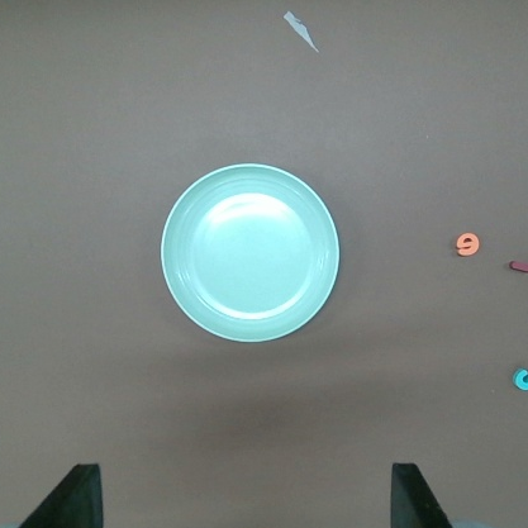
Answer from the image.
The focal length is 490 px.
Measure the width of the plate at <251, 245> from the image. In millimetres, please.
approximately 197 millimetres

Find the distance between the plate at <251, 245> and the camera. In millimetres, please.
approximately 562 millimetres

